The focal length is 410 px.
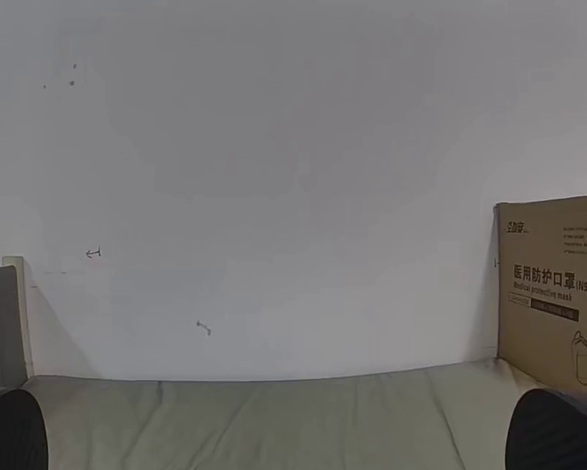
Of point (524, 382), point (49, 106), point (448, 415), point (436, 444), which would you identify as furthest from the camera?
point (49, 106)

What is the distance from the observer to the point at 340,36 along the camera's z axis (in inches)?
46.43

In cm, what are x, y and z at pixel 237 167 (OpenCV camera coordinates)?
(-16.0, -19.2, 116.4)

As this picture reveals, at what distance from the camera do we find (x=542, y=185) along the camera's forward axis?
1.235 m

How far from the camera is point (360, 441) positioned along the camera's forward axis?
775 millimetres

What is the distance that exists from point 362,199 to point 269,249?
306 mm

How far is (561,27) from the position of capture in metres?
1.238

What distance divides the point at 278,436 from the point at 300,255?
1.716ft

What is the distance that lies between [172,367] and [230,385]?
0.617 feet

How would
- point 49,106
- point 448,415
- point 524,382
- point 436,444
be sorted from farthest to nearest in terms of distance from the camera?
1. point 49,106
2. point 524,382
3. point 448,415
4. point 436,444

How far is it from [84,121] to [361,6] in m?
0.950

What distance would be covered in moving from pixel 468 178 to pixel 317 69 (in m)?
0.577

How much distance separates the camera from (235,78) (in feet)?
3.801

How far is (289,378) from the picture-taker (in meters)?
1.184

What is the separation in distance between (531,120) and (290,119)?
826 mm

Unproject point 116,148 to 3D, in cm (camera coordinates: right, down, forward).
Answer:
(-52.8, -25.3, 113.7)

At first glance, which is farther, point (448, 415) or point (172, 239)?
point (172, 239)

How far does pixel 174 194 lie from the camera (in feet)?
3.780

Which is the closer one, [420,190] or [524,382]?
[524,382]

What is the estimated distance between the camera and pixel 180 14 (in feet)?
3.748

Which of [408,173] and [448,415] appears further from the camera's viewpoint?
[408,173]

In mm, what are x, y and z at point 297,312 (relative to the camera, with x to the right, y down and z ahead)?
(11, 224, 1182)

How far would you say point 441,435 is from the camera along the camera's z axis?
0.762 meters
